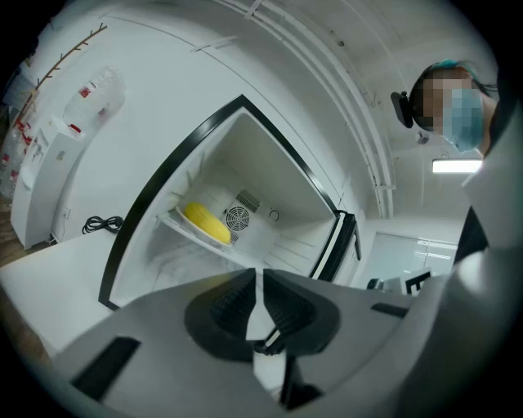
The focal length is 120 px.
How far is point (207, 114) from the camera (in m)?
0.48
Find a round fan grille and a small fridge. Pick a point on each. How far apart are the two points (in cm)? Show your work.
Round fan grille: pixel (237, 220), depth ≈ 39.8 cm
Small fridge: pixel (237, 166), depth ≈ 36.9 cm
Difference across the image ≈ 17.1 cm
Depth difference = 39.8 - 36.9 = 2.9 cm
Straight-line distance = √(difference across the image² + depth difference²) = √(17.1² + 2.9²) = 17.3 cm
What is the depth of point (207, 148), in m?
0.18
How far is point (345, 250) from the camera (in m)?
0.29
